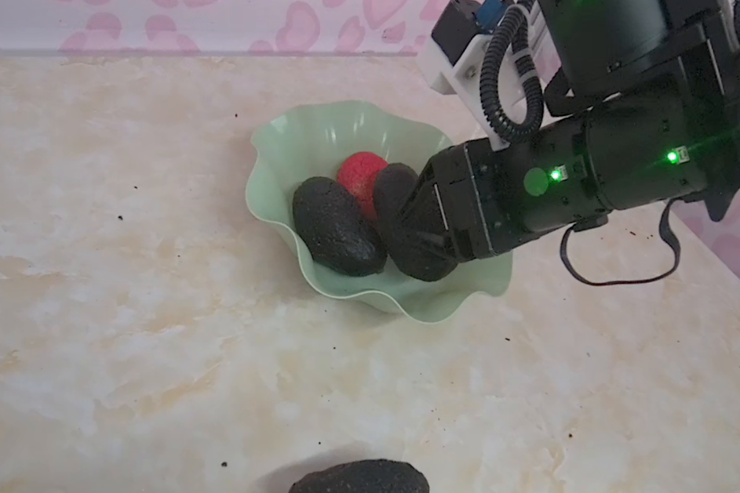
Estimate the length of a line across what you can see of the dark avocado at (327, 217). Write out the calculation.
Real size ~ 8.4 cm
Edges: (304, 182), (365, 275)
Size in pixels = sqrt((365 - 304)**2 + (275 - 182)**2) = 111 px
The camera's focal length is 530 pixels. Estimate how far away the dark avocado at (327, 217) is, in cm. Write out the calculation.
Depth = focal length * real size / size in pixels = 530 * 8.4 / 111 = 40.1 cm
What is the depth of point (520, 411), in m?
0.419
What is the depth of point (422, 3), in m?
0.714
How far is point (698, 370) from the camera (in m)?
0.525
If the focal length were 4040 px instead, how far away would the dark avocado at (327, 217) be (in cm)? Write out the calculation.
Depth = focal length * real size / size in pixels = 4040 * 8.4 / 111 = 305.7 cm
